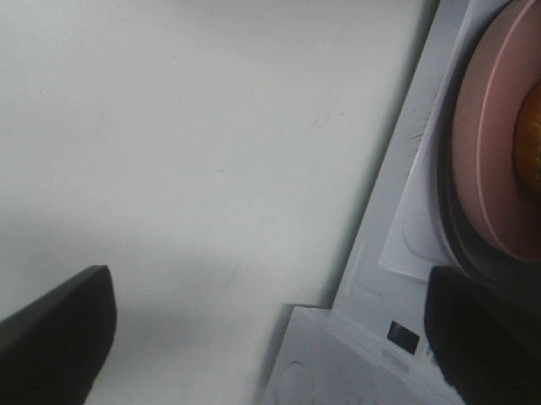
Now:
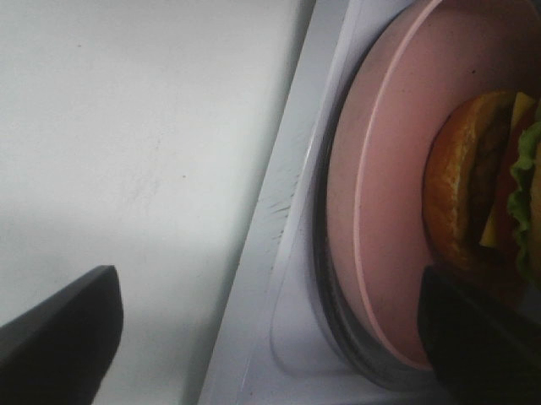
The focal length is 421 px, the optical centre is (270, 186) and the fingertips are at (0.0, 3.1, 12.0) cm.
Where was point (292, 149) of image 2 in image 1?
[424, 95]
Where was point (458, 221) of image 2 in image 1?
out of view
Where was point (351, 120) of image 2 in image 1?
[477, 70]
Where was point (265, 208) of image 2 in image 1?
[400, 138]
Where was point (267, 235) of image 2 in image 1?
[403, 154]
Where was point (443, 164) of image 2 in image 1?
[532, 114]
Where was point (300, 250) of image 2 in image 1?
[425, 168]
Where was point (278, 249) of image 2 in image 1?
[413, 161]
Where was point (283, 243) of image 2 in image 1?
[417, 158]
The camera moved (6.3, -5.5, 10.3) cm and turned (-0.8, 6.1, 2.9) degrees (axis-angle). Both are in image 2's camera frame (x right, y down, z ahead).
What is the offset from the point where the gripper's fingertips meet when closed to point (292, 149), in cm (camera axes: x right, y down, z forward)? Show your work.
Same point in image 1: (424, 95)
Lens distortion: small
With the camera's turn undone = (424, 95) rotated by (0.8, -6.1, -2.9) degrees = (371, 85)
Parallax in x = 371 - 292 = 79 px
Pixels from centre = 371 - 270 = 101 px
Depth = (focal length · move right - pixels from centre · move ahead) / parallax = (421 · 6.3 - 101 · 10.3) / 79 = (2652.3 - 1040.3) / 79 = 1612 / 79 = 20.4 cm
Right of the camera = (x - centre x) · depth / focal length = (292 - 270) · 20.4 / 421 = 1.1 cm
Down from the camera = (y - centre y) · depth / focal length = (149 - 186) · 20.4 / 421 = -1.8 cm
From the fingertips = (right, down, depth) - fingertips = (1.1, -1.8, 20.4) - (0.0, 3.1, 12.0) = (1.1, -4.9, 8.4) cm
Is that point where the fingertips would close? no
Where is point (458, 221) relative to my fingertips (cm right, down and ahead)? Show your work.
Same point in image 1: out of view, so can't triangulate
Estimated depth ≈ 23.0 cm
Right of the camera = (x - centre x) · depth / focal length = (458 - 270) · 23.0 / 421 = 10.3 cm
Down from the camera = (y - centre y) · depth / focal length = (221 - 186) · 23.0 / 421 = 1.9 cm
From the fingertips = (right, down, depth) - fingertips = (10.3, 1.9, 23.0) - (0.0, 3.1, 12.0) = (10.3, -1.2, 11.0) cm
Is that point where the fingertips would close? no
